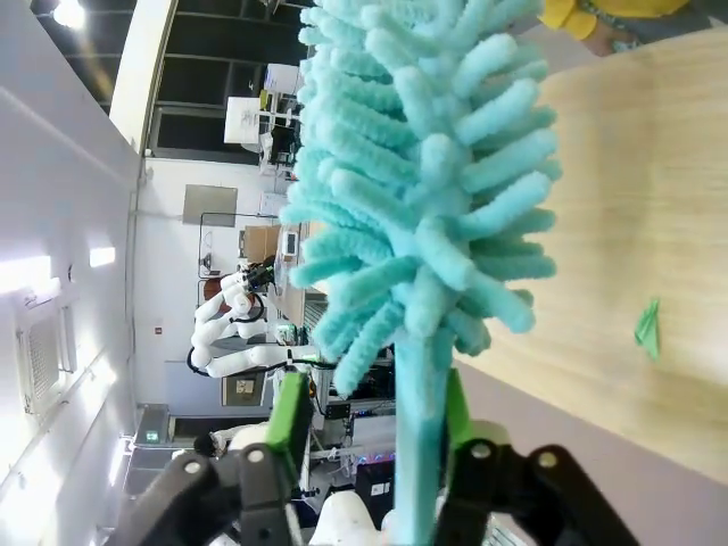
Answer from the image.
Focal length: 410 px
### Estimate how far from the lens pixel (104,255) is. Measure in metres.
Roughly 4.171 m.

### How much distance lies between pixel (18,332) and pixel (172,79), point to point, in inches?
roughly 182.0 in

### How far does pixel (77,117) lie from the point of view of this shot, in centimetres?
Its depth is about 289.4 cm.

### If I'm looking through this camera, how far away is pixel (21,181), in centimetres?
Its depth is about 204.8 cm.

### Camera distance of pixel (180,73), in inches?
Estimated at 202.5 in.

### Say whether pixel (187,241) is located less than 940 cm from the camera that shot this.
Yes.

